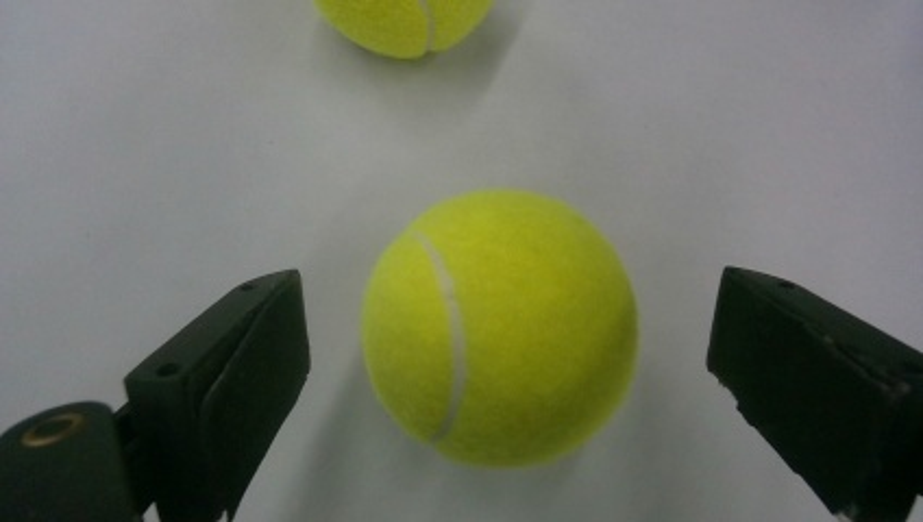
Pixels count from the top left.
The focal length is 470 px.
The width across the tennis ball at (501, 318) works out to 6.1 centimetres.
